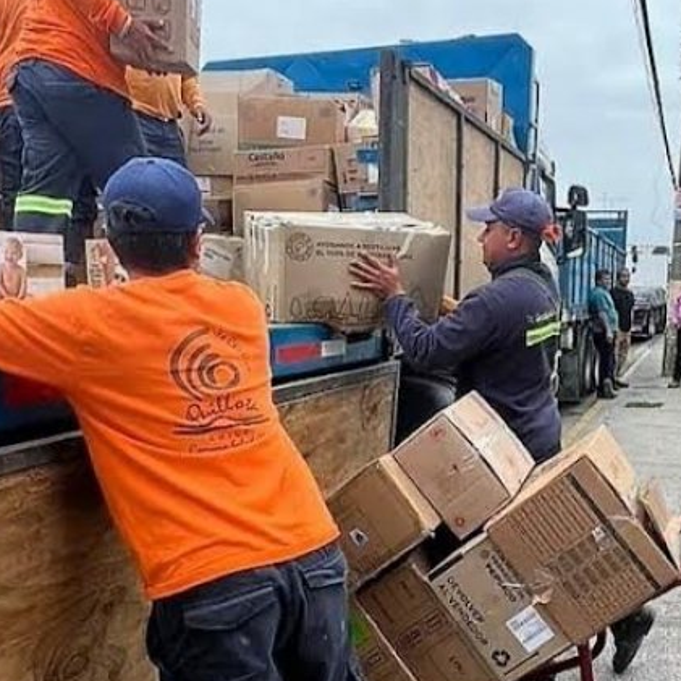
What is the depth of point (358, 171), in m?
3.99
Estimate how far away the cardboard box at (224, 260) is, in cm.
291.0
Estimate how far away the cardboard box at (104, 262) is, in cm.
233.0
